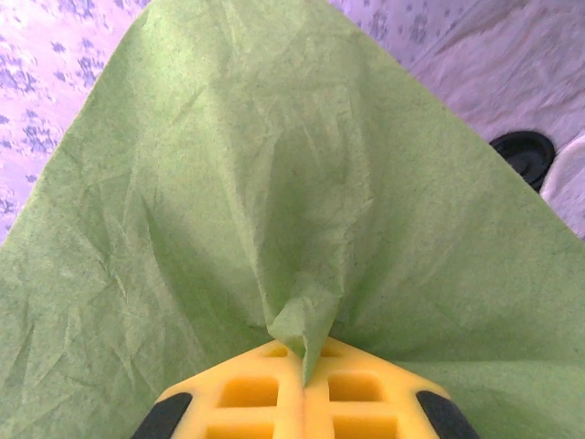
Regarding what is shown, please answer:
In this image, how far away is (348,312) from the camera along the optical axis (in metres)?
0.097

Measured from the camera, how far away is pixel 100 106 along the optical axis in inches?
4.23

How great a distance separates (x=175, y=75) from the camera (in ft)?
0.347

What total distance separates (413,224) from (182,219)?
6.7 centimetres

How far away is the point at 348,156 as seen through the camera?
10.1 centimetres

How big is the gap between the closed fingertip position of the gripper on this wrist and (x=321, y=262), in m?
0.024

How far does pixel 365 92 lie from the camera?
106mm

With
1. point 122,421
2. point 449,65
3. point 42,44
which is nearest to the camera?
point 122,421

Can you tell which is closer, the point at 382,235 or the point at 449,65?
the point at 382,235

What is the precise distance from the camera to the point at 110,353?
0.318ft

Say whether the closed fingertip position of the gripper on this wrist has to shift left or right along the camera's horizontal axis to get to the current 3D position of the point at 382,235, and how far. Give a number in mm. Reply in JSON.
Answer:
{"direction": "right", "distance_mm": 23}

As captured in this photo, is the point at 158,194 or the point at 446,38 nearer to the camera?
the point at 158,194

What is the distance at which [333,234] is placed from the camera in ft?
0.313

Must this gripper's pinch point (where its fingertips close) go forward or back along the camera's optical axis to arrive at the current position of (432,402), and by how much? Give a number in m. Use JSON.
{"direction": "back", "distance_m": 0.034}

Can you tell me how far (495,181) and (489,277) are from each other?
2.9 centimetres

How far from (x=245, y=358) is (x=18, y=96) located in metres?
0.530

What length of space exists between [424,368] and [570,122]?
1.604ft

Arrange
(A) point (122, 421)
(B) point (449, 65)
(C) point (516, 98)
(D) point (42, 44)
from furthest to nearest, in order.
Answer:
1. (B) point (449, 65)
2. (C) point (516, 98)
3. (D) point (42, 44)
4. (A) point (122, 421)

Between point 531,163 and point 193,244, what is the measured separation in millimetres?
457

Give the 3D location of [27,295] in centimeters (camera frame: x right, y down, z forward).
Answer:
(-7.4, 2.1, 9.8)

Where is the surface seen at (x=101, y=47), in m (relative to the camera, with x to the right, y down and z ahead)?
(-0.246, -0.218, 0.448)

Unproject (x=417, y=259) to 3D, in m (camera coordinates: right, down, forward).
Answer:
(0.034, 0.011, 0.101)

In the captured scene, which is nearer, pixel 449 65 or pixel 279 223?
pixel 279 223

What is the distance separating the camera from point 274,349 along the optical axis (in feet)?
0.266

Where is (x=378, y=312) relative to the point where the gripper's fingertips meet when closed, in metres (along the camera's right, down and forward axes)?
(0.021, -0.010, 0.005)

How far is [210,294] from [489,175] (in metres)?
0.090

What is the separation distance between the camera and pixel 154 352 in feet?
0.323
